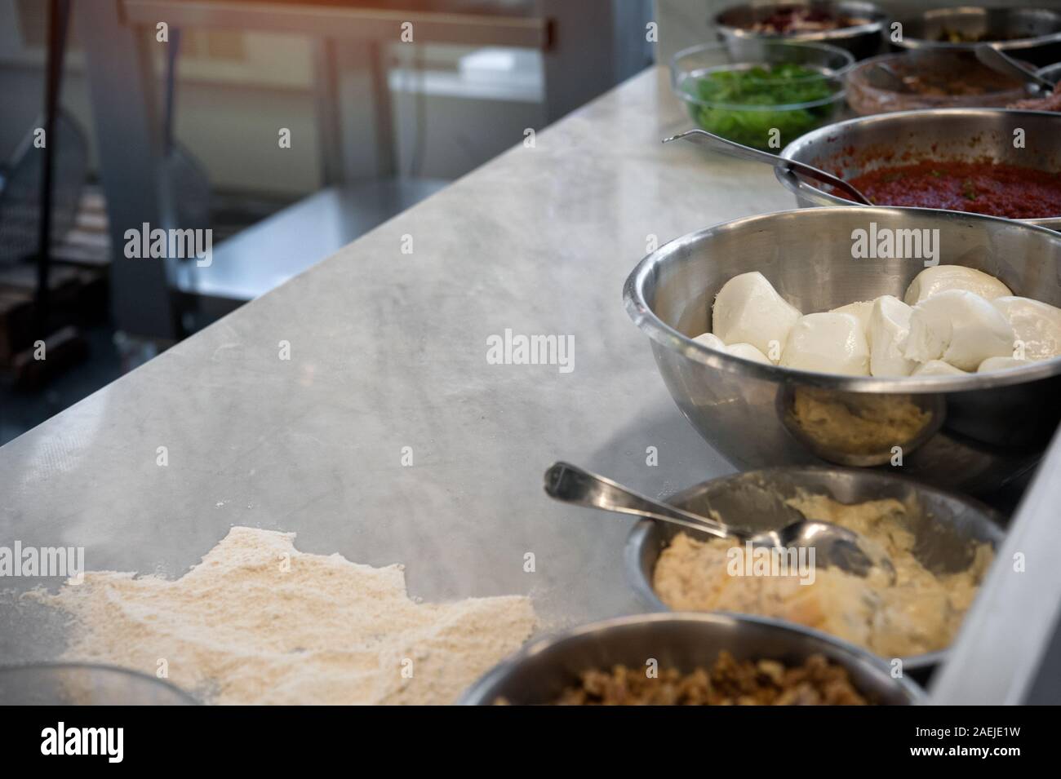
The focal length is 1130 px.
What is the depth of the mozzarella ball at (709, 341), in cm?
98.1
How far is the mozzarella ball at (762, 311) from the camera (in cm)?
105.8
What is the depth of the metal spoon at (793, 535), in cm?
83.7
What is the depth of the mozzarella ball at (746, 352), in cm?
101.4
